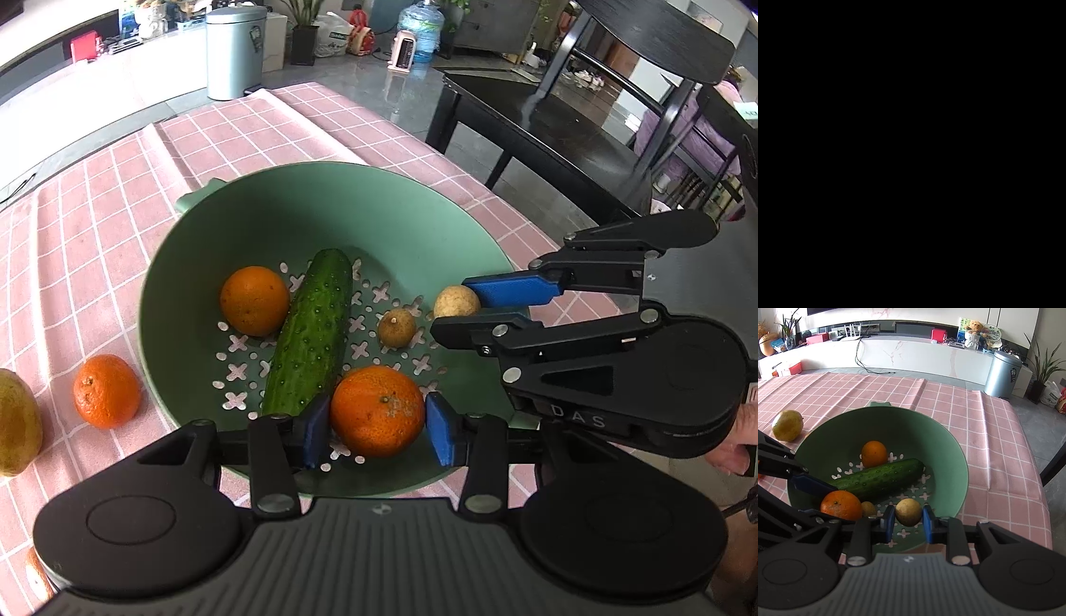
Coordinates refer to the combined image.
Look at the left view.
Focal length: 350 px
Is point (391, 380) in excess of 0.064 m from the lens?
yes

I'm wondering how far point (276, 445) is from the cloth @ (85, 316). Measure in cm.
Roughly 23.6 cm in a straight line.

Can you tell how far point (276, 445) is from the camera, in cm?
Maybe 8.3 cm.

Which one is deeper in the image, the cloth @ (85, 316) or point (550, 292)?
I'd go with the cloth @ (85, 316).

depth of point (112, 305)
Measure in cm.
Close to 21.3 cm.

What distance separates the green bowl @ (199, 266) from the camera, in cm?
I'd estimate 18.4 cm.

